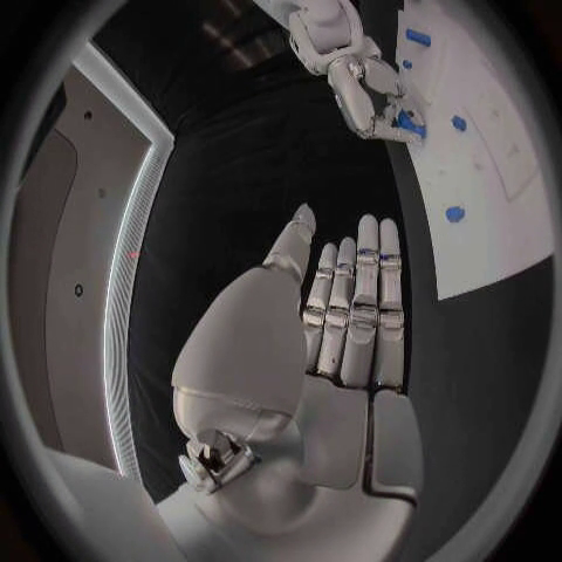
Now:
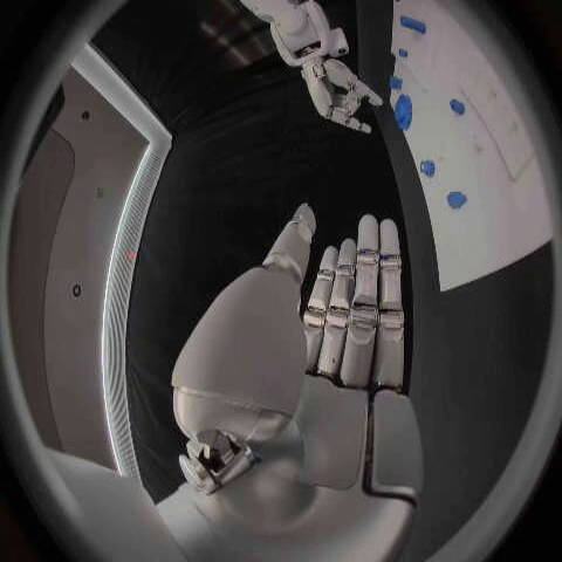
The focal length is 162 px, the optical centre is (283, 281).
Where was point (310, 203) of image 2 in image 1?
[310, 204]
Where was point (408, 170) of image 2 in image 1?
[409, 181]
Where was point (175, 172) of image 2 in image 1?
[176, 173]
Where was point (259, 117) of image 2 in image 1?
[261, 120]
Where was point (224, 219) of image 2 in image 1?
[226, 221]
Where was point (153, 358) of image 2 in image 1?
[154, 358]
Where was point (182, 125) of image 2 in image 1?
[184, 126]
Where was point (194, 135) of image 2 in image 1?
[197, 136]
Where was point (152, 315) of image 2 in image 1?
[154, 315]
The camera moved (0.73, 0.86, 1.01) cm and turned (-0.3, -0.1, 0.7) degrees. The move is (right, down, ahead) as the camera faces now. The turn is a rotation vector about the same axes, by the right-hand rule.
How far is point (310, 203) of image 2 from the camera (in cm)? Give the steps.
In image 1: (310, 204)
Lens distortion: too large to triangulate
Depth by eye ≈ 69.4 cm
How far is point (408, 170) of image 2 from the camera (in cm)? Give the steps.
In image 1: (409, 181)
Lens distortion: too large to triangulate
Depth by eye ≈ 22.8 cm
